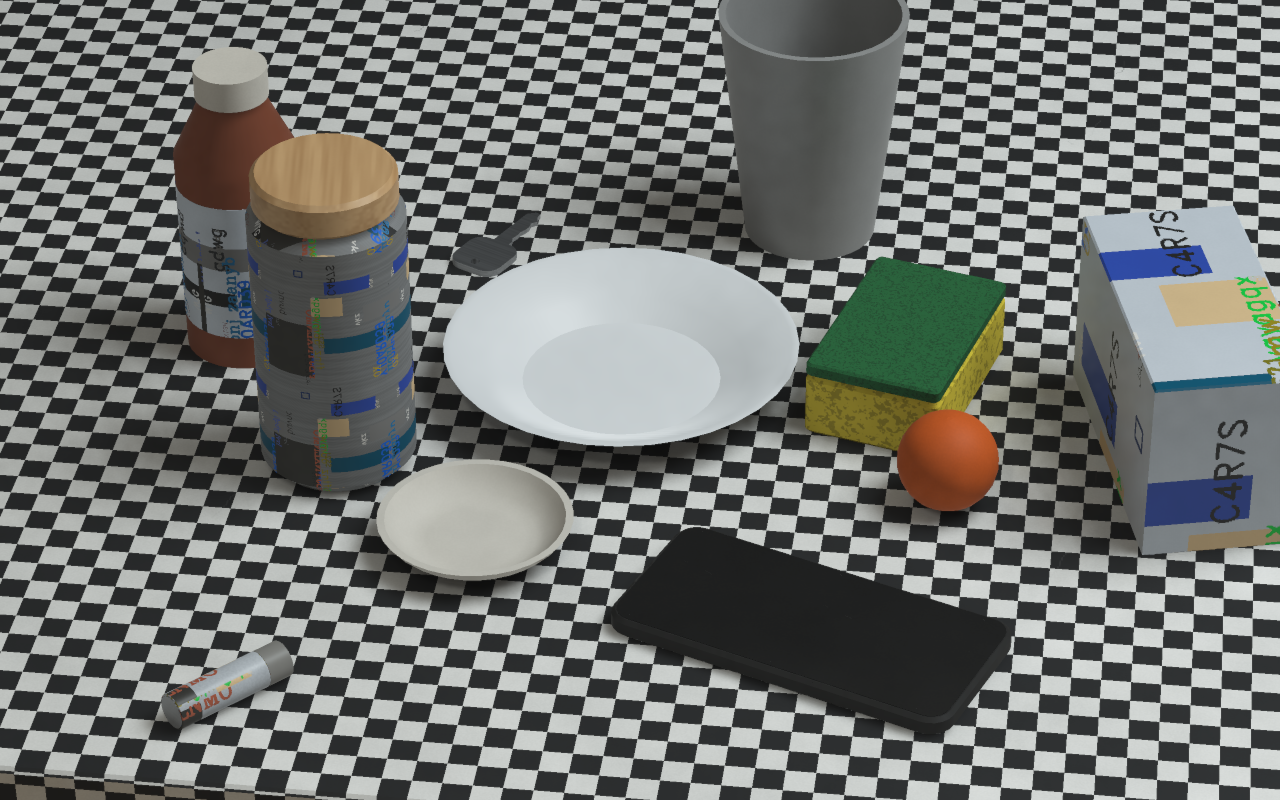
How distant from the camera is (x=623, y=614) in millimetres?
1555

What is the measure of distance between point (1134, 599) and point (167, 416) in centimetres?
40.0

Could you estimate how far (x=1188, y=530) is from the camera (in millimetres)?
1592

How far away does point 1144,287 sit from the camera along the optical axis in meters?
1.611

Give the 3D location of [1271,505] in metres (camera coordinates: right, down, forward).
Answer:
(0.243, 0.041, 1.591)

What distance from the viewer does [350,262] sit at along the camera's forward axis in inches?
61.77

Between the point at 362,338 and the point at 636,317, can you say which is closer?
the point at 362,338

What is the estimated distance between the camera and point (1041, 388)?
1691mm

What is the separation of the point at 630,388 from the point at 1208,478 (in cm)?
24.8

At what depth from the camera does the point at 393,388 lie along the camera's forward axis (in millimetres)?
1614

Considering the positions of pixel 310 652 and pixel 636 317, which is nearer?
pixel 310 652

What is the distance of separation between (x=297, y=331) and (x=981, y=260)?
0.335 metres

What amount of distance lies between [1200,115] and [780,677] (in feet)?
1.509

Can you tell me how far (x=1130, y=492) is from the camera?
1608 millimetres

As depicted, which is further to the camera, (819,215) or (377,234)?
(819,215)

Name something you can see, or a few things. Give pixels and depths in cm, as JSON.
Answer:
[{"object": "ball", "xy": [947, 460], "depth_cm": 159.6}, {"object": "bottle", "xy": [222, 198], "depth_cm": 166.0}]

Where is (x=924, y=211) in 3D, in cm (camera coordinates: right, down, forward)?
(12.4, -8.2, 180.4)

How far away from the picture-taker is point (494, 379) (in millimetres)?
1680
